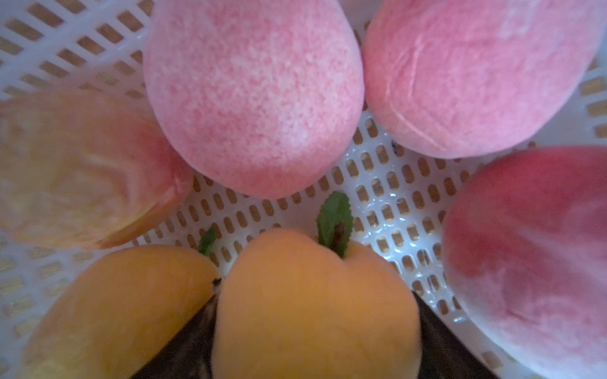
Aligning the TCP with the basket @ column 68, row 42 requires a shift to the left.
The depth of the basket is 9 cm.
